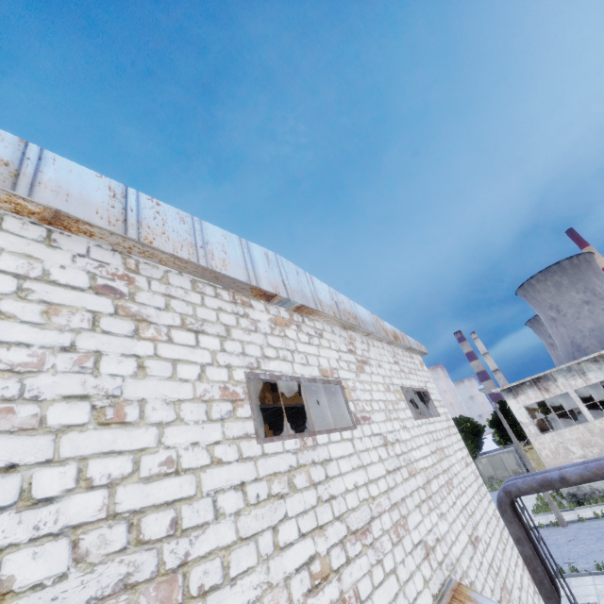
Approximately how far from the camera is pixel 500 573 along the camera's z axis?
26.2ft

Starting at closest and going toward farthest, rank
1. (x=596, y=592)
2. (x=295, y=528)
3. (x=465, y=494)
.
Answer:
(x=295, y=528)
(x=465, y=494)
(x=596, y=592)

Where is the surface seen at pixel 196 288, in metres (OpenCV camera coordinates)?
(-1.65, -0.21, 4.74)

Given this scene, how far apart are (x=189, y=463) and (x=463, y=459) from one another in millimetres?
10730

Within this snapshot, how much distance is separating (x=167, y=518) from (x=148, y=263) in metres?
3.07

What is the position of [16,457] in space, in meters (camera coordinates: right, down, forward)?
(-2.17, 1.18, 2.29)

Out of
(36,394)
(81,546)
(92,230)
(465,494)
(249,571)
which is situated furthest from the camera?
(465,494)

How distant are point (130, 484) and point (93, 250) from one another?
2.67 metres

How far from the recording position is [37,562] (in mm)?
2109

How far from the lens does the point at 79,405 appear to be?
2.77m

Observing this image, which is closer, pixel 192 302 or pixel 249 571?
pixel 249 571

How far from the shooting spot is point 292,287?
6.59m

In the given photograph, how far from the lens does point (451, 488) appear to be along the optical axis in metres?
8.41

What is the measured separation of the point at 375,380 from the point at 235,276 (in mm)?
5045

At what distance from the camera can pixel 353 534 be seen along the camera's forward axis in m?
4.59

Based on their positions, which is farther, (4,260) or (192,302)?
(192,302)

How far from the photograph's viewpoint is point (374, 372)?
8.44 meters

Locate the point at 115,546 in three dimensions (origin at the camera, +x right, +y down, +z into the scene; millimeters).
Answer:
(-1520, 1997, 2463)

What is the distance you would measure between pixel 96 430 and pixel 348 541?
386cm

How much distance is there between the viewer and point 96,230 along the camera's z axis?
3.64 m

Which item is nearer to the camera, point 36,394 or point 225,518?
point 36,394

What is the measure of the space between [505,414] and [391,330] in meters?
48.0

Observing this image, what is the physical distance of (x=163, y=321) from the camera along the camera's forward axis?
3.95 m
